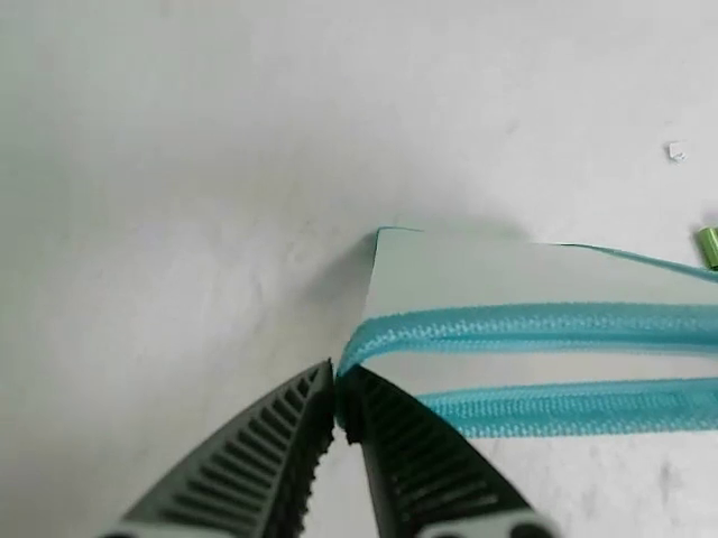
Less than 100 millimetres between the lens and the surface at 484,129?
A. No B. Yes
A.
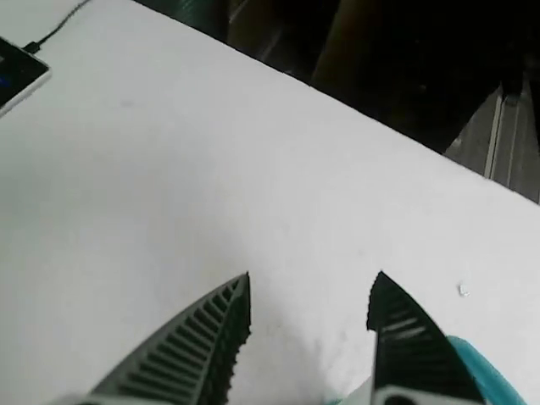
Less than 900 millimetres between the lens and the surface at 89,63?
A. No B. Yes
B.
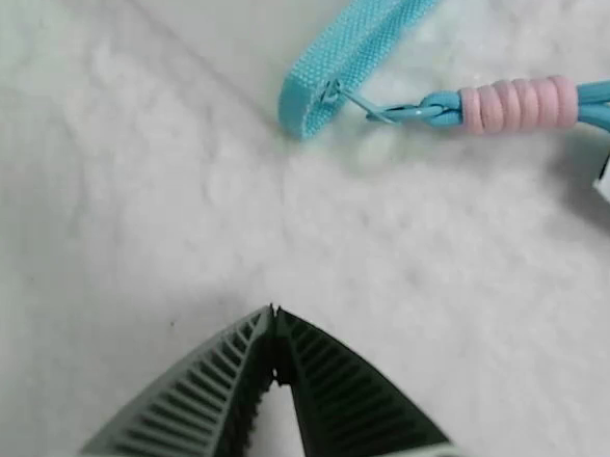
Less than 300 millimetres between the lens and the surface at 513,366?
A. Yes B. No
A.
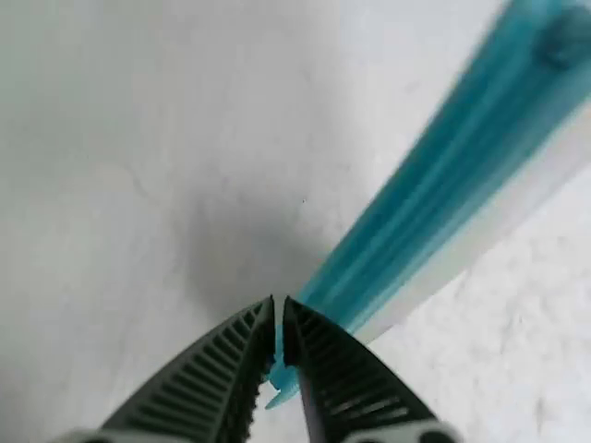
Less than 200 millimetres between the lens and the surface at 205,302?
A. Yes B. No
B.
